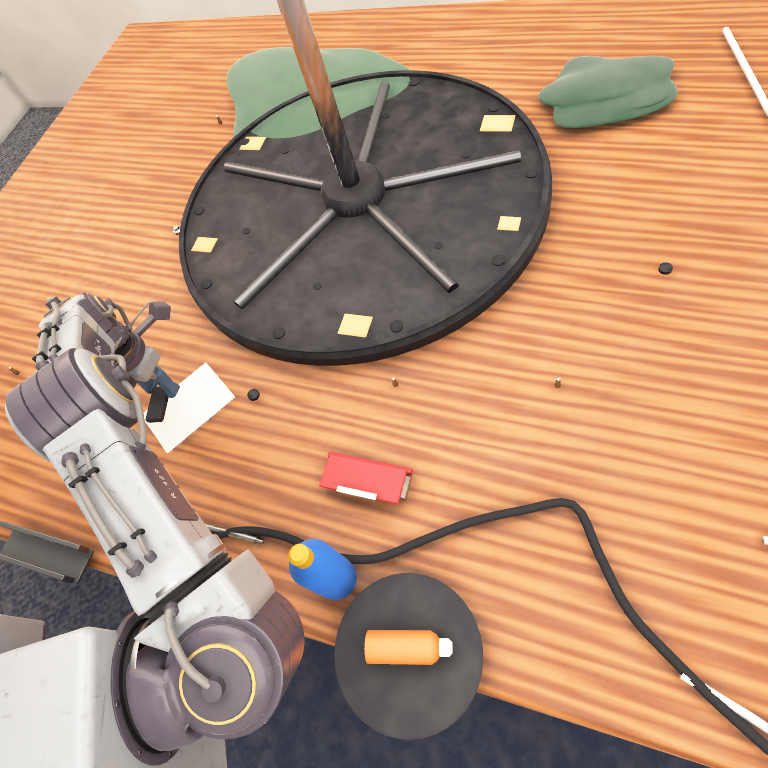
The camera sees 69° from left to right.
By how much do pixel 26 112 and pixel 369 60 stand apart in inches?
105.54

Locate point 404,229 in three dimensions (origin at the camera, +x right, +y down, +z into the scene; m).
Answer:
(0.036, -0.274, 0.993)

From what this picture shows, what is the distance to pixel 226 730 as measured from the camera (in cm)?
41.2

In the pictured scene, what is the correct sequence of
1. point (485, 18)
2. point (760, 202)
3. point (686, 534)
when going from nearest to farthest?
1. point (686, 534)
2. point (760, 202)
3. point (485, 18)

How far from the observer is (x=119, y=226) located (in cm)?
120.8

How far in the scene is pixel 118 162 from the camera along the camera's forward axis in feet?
4.337

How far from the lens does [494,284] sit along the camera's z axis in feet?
2.907

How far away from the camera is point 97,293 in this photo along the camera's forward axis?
3.681 feet

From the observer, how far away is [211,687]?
0.399 metres

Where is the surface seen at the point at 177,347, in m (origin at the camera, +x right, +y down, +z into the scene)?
(-0.372, -0.066, 1.010)

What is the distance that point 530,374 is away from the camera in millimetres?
839

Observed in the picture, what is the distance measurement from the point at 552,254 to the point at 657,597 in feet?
1.781

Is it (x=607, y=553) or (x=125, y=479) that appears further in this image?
(x=607, y=553)

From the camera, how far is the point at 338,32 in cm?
139.0

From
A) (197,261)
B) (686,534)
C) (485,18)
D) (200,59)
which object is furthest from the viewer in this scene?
(200,59)

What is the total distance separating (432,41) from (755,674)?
133.0 cm

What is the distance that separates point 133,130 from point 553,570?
1.365 meters

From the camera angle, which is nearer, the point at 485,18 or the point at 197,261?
the point at 197,261

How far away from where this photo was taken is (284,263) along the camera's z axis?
100.3cm

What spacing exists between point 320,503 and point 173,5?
92.82 inches

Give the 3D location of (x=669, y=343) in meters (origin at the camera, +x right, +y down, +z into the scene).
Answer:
(0.416, -0.059, 0.816)

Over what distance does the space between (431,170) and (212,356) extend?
0.520 m

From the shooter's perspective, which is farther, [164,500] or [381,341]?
[381,341]
